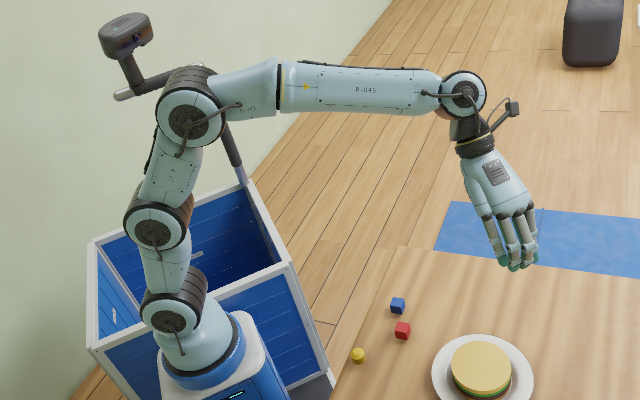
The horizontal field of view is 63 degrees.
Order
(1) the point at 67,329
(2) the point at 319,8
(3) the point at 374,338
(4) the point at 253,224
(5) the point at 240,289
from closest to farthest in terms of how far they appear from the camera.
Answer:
1. (3) the point at 374,338
2. (5) the point at 240,289
3. (4) the point at 253,224
4. (1) the point at 67,329
5. (2) the point at 319,8

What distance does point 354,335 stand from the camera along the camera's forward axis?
200.2 cm

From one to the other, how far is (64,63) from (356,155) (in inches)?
61.53

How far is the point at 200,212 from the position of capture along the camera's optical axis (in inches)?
69.19

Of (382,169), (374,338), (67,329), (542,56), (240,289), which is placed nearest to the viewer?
(374,338)

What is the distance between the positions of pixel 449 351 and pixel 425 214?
1.46 metres

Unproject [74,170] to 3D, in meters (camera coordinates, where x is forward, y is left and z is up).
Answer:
(1.998, 0.936, 0.112)

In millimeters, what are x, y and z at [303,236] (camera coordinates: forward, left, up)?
(2517, 79, -175)

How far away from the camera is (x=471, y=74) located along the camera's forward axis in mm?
826

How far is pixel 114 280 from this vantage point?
5.694ft

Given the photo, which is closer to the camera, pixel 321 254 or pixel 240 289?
pixel 240 289

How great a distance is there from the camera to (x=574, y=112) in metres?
2.81

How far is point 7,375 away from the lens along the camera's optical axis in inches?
72.30

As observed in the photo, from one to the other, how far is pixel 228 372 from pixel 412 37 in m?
3.42

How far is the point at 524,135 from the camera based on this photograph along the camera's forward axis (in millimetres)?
2748

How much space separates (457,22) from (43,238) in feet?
11.06

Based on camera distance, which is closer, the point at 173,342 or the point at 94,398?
the point at 173,342

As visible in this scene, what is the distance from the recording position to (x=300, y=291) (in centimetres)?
147.6

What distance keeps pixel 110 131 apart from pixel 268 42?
4.173 ft

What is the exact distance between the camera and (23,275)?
1.85m

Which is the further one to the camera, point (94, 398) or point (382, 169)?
point (382, 169)

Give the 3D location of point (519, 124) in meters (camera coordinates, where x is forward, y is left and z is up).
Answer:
(2.835, -1.079, 0.408)

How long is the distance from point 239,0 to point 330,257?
4.830ft
